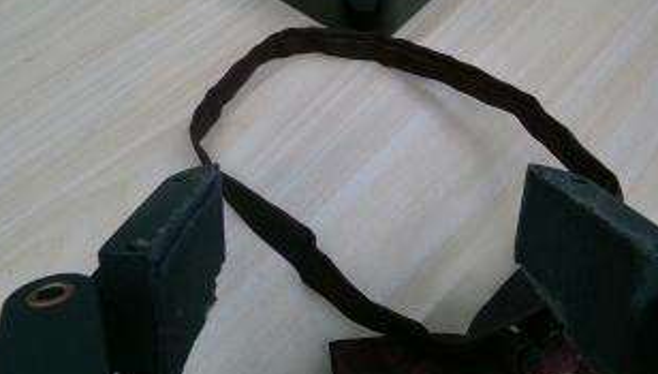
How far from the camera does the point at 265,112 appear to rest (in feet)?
0.647

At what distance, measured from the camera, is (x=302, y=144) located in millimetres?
190

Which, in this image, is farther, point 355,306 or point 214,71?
point 214,71

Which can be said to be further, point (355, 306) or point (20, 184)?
point (20, 184)

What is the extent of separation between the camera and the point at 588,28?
21.5cm

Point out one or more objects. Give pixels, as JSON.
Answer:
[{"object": "brown bow tie", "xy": [445, 368]}]

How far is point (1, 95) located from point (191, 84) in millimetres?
86

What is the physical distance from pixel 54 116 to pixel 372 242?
14.8 centimetres

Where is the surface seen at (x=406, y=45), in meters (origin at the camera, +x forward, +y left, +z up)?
(0.202, -0.034, 0.062)

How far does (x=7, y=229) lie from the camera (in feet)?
0.577

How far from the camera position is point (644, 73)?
20.1cm

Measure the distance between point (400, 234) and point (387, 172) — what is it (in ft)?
0.086

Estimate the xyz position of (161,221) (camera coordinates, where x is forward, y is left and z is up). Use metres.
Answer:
(0.078, 0.028, -0.006)

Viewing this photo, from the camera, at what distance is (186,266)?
8.2 centimetres

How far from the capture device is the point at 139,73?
21.0 cm

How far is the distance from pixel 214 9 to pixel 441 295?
17.2 centimetres

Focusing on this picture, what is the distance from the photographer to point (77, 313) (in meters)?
0.065
